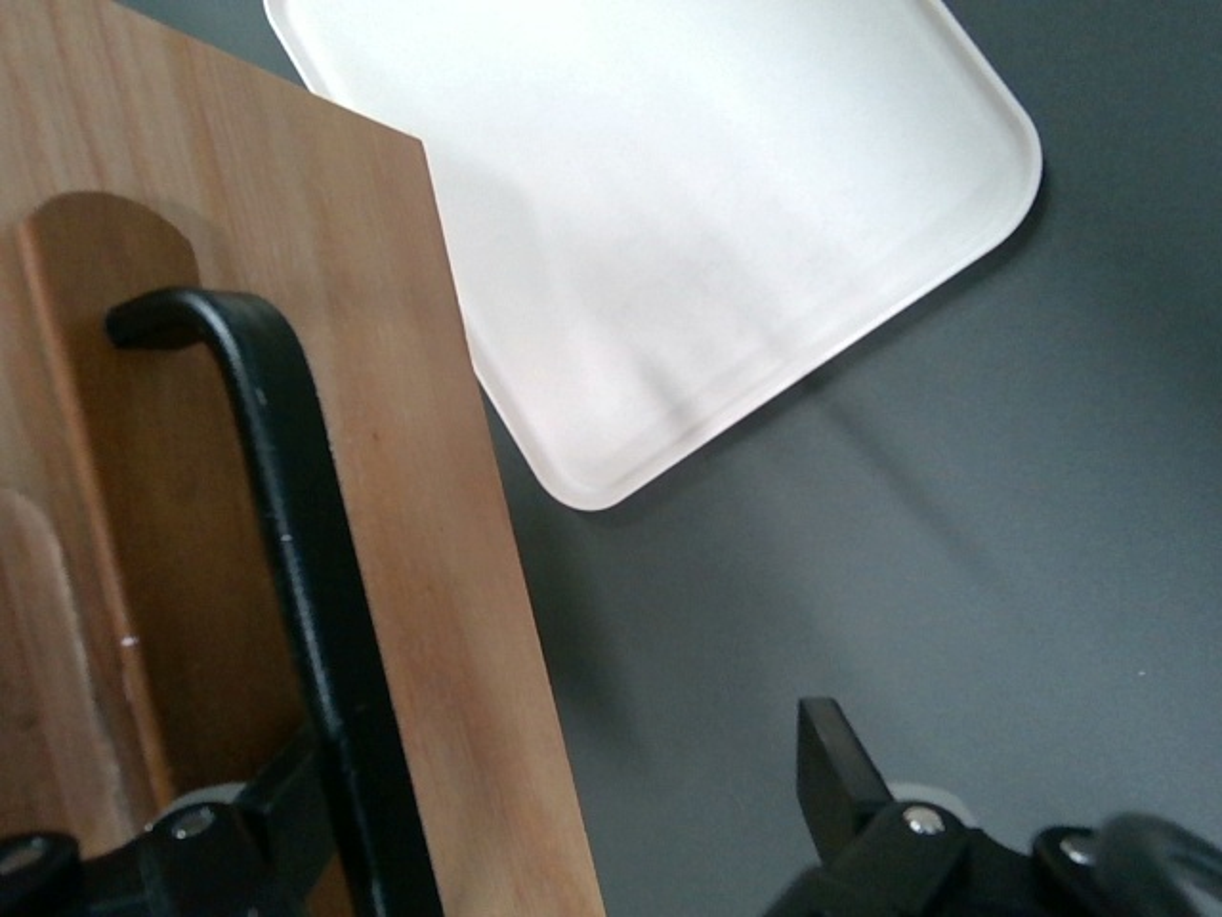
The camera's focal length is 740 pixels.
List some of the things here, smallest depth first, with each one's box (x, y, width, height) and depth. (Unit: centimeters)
wooden box with handle: [0, 0, 603, 917], 11.7 cm
white plastic tray: [265, 0, 776, 508], 35.1 cm

